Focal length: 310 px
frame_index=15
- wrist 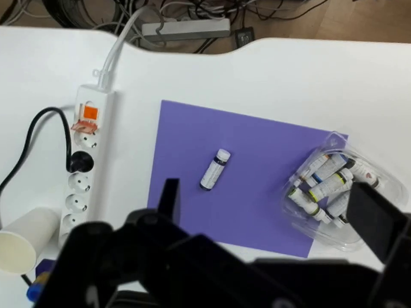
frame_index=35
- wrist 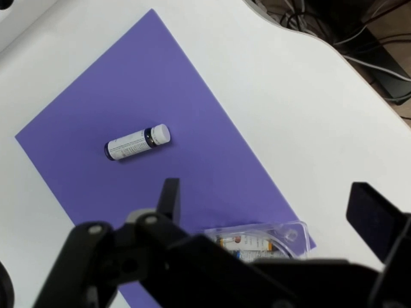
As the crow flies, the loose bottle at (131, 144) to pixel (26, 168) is eighteen centimetres.
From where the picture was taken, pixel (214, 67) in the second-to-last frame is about fifty-two centimetres away.
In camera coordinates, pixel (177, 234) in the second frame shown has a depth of eleven centimetres.
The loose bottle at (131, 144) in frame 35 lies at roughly thirty-six centimetres from the camera.
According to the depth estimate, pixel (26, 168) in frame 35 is forty-four centimetres from the camera.
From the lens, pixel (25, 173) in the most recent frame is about forty-four centimetres away.
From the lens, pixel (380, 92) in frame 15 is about fifty-two centimetres away.
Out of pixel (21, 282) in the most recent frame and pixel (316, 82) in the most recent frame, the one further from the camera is pixel (21, 282) in the most recent frame.
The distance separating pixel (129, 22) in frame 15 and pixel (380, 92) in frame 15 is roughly forty-three centimetres.
